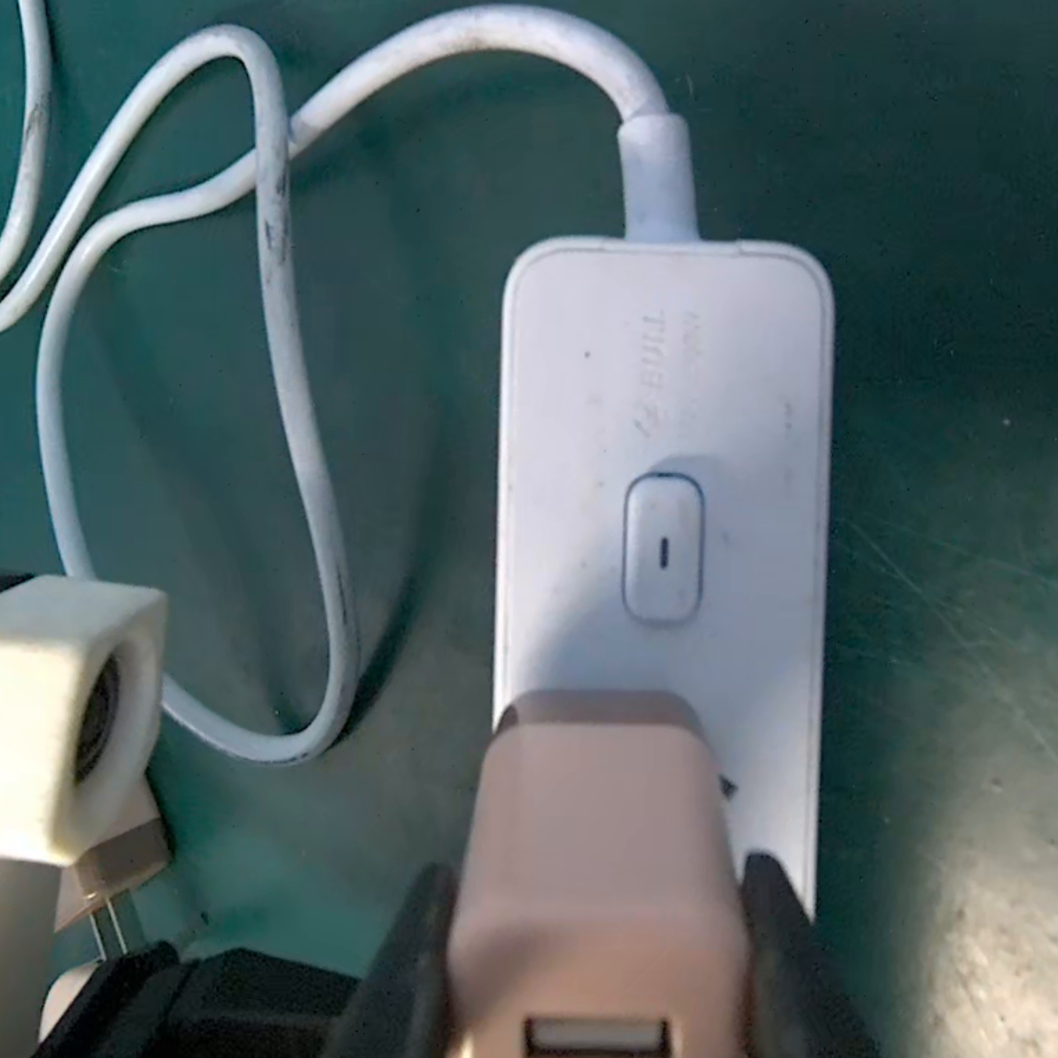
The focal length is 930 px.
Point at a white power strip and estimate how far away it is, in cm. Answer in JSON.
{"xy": [666, 343], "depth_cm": 11.0}
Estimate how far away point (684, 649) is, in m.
0.109
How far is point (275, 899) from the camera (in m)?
0.257
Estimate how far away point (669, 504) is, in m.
0.108
